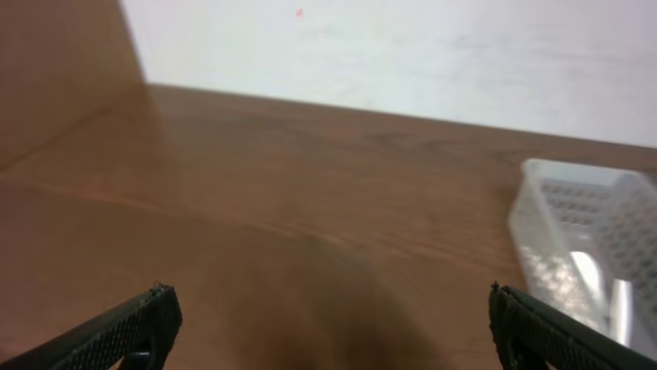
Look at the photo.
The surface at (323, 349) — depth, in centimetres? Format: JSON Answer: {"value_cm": 29.9}
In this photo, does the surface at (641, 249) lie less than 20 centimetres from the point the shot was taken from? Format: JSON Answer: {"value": false}
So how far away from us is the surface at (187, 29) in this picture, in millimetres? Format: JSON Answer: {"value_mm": 641}
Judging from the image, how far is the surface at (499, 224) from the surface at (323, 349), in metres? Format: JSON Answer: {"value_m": 0.277}
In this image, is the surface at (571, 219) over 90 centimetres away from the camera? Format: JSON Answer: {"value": false}
